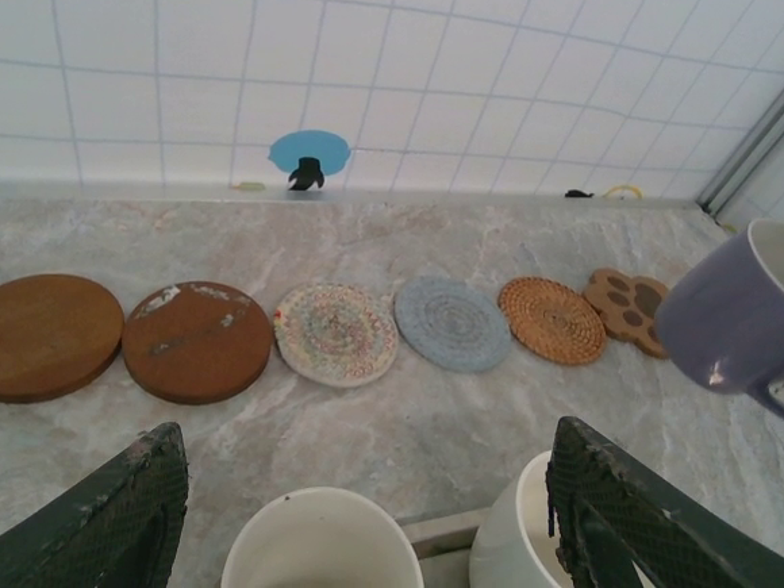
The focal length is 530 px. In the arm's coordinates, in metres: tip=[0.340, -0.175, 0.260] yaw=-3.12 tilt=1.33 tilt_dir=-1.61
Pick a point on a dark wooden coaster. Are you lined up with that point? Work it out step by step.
Dark wooden coaster: at (34, 338)
Where the gripper would land, going straight down: below the image
Gap right in the image ≈ -0.180 m
Gap up in the image ≈ 0.191 m
Image right, in the arm's axes = (cos(yaw), sin(yaw)) = (cos(-3.12), sin(-3.12)) = (-1.000, -0.022)
Image up, in the arm's axes = (-sin(yaw), cos(yaw)) = (0.022, -1.000)
Move = gap right × image right + gap up × image up = -0.180 × (-1.000, -0.022) + 0.191 × (0.022, -1.000) = (0.184, -0.187) m
Goal = tip + move = (0.340, -0.175) + (0.184, -0.187) = (0.524, -0.362) m
Length of the move = √(0.184² + (-0.187)²) = 0.262 m
Lined up (within 0.02 m)? 0.262 ≥ 0.02, so no
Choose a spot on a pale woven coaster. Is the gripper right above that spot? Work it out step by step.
Pale woven coaster: at (337, 331)
Where the gripper would land, going straight down: below the image
Gap right in the image ≈ 0.034 m
Gap up in the image ≈ 0.241 m
Image right, in the arm's axes = (cos(yaw), sin(yaw)) = (cos(-3.12), sin(-3.12)) = (-1.000, -0.022)
Image up, in the arm's axes = (-sin(yaw), cos(yaw)) = (0.022, -1.000)
Move = gap right × image right + gap up × image up = 0.034 × (-1.000, -0.022) + 0.241 × (0.022, -1.000) = (-0.029, -0.242) m
Goal = tip + move = (0.340, -0.175) + (-0.029, -0.242) = (0.311, -0.417) m
Length of the move = √((-0.029)² + (-0.242)²) = 0.244 m
Lined up (within 0.02 m)? 0.244 ≥ 0.02, so no
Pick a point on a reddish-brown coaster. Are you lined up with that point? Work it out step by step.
Reddish-brown coaster: at (196, 341)
Where the gripper would land, going straight down: below the image
Gap right in the image ≈ -0.073 m
Gap up in the image ≈ 0.209 m
Image right, in the arm's axes = (cos(yaw), sin(yaw)) = (cos(-3.12), sin(-3.12)) = (-1.000, -0.022)
Image up, in the arm's axes = (-sin(yaw), cos(yaw)) = (0.022, -1.000)
Move = gap right × image right + gap up × image up = -0.073 × (-1.000, -0.022) + 0.209 × (0.022, -1.000) = (0.078, -0.207) m
Goal = tip + move = (0.340, -0.175) + (0.078, -0.207) = (0.418, -0.382) m
Length of the move = √(0.078² + (-0.207)²) = 0.221 m
Lined up (within 0.02 m)? 0.221 ≥ 0.02, so no
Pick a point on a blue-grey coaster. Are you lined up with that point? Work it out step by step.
Blue-grey coaster: at (453, 322)
Where the gripper would land, going straight down: below the image
Gap right in the image ≈ 0.139 m
Gap up in the image ≈ 0.273 m
Image right, in the arm's axes = (cos(yaw), sin(yaw)) = (cos(-3.12), sin(-3.12)) = (-1.000, -0.022)
Image up, in the arm's axes = (-sin(yaw), cos(yaw)) = (0.022, -1.000)
Move = gap right × image right + gap up × image up = 0.139 × (-1.000, -0.022) + 0.273 × (0.022, -1.000) = (-0.133, -0.276) m
Goal = tip + move = (0.340, -0.175) + (-0.133, -0.276) = (0.207, -0.451) m
Length of the move = √((-0.133)² + (-0.276)²) = 0.306 m
Lined up (within 0.02 m)? 0.306 ≥ 0.02, so no
